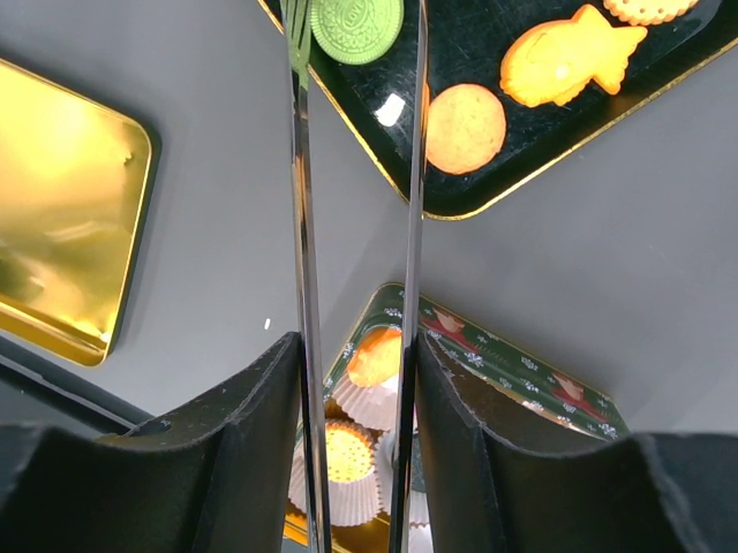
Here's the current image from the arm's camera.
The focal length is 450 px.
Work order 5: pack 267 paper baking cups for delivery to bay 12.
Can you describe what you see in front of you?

I see a grey surface with a dark, gold-rimmed tray at the top holding orange and green cookie-like pieces, some of them shaped. Below it is a decorated tin with more pieces in pale paper cups, and a shiny gold tray or lid sits at the left. My black gripper with two long metal fingers reaches up through the middle.

The distance from the gripper fingertips to the green cookie located at 356,25 is what?

0.157 m in a straight line.

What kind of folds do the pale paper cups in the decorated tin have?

Fluted, pleated ridges

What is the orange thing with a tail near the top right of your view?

A fish-shaped cookie or pastry

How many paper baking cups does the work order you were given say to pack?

The work order says to pack 267 paper baking cups.

